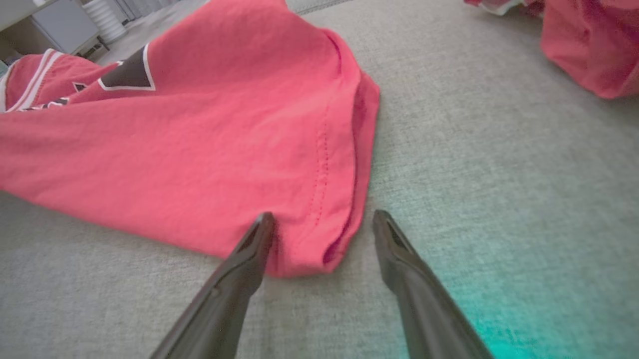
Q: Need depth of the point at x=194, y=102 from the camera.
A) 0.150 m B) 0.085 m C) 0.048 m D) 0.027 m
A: A)
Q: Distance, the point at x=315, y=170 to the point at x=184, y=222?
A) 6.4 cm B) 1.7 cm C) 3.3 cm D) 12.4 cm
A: A)
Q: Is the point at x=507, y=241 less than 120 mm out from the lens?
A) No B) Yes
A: B)
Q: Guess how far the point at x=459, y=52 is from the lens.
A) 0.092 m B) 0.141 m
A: B)
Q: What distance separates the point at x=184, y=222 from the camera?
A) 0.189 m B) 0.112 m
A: B)
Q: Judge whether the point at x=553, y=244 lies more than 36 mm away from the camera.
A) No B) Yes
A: B)
